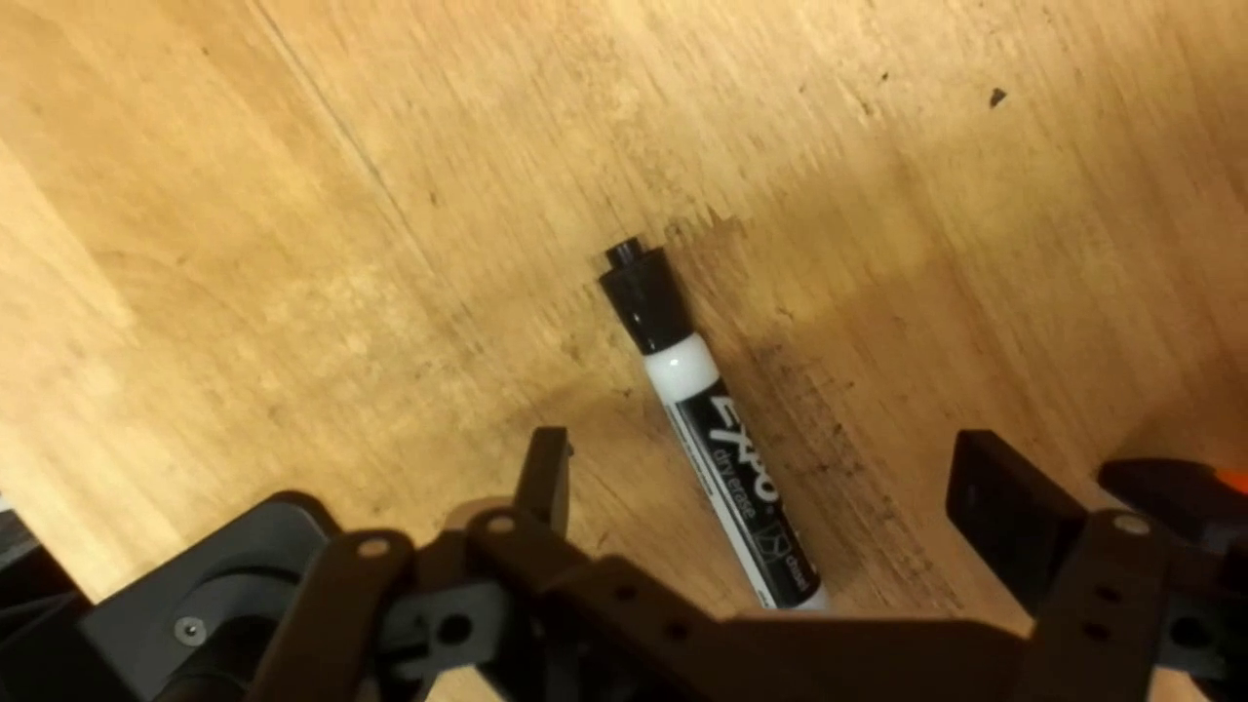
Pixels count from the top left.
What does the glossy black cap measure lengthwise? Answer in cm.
About 2.8 cm.
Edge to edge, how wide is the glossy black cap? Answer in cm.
About 1.6 cm.
